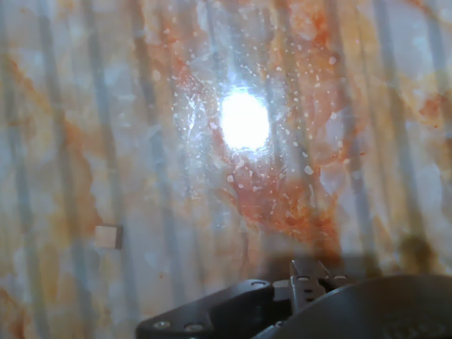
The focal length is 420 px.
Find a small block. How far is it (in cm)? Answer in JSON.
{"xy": [108, 234], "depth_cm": 40.7}
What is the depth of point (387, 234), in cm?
39.5
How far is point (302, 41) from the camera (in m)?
0.40
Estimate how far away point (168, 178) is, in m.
0.41
